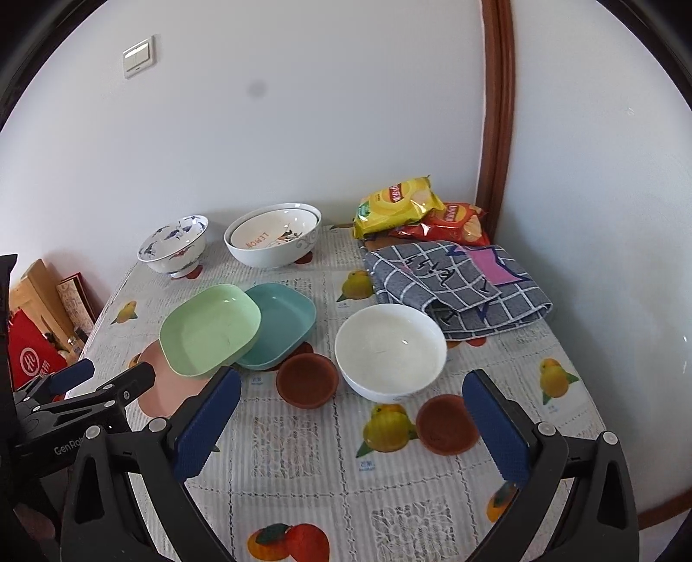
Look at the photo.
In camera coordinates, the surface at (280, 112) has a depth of eighteen inches.
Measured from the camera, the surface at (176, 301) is seventeen inches away.
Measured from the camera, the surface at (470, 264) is sixteen inches away.
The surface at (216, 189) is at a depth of twenty-one inches.
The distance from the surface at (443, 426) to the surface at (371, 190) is twenty-one inches.
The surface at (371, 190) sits twenty-four inches from the camera.
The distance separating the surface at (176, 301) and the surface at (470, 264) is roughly twenty-one inches.
